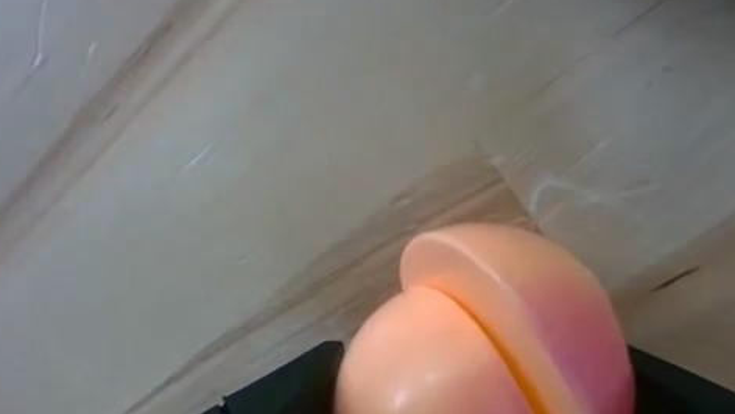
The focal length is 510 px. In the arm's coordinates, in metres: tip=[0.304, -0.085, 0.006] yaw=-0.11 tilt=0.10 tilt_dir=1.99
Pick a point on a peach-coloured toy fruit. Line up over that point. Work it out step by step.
Peach-coloured toy fruit: at (480, 382)
Spot straight below the gripper: (476, 363)
Gap right in the image ≈ 0.000 m
Gap up in the image ≈ 0.010 m (as if seen from straight overhead; perspective puts the point's pixel below the landing spot)
Image right, in the arm's axes = (cos(yaw), sin(yaw)) = (cos(-0.11), sin(-0.11)) = (0.994, -0.110)
Image up, in the arm's axes = (-sin(yaw), cos(yaw)) = (0.110, 0.994)
Move = gap right × image right + gap up × image up = 0.000 × (0.994, -0.110) + 0.010 × (0.110, 0.994) = (0.001, 0.010) m
Goal = tip + move = (0.304, -0.085) + (0.001, 0.010) = (0.305, -0.075) m
Distance to move = √(0.001² + 0.010²) = 0.010 m
Lined up already (within 0.02 m)? 0.010 < 0.02, so yes
